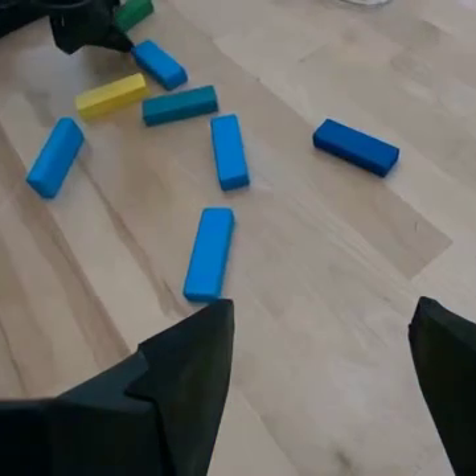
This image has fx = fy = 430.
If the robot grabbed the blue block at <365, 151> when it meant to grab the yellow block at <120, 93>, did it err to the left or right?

right

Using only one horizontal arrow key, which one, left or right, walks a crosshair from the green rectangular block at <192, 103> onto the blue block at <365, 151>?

right

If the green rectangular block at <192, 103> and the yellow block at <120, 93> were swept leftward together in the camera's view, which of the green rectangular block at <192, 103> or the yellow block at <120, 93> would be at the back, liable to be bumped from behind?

the green rectangular block

